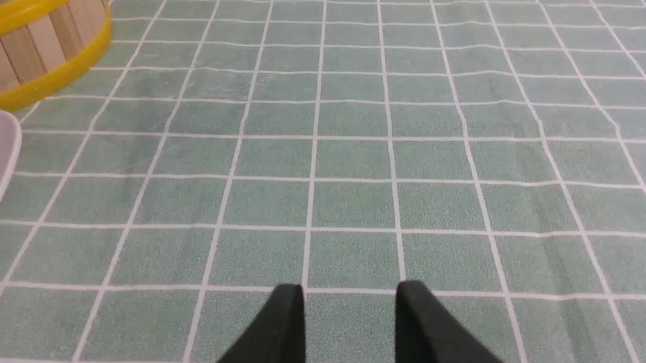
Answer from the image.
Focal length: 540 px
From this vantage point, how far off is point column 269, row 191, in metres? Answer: 0.316 metres
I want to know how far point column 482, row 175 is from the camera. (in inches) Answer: 12.7 inches
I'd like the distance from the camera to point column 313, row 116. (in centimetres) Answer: 37.1 centimetres
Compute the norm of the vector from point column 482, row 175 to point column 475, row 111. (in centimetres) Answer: 6.7 centimetres
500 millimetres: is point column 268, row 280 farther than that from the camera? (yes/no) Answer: No
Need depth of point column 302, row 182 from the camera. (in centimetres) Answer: 32.1 centimetres
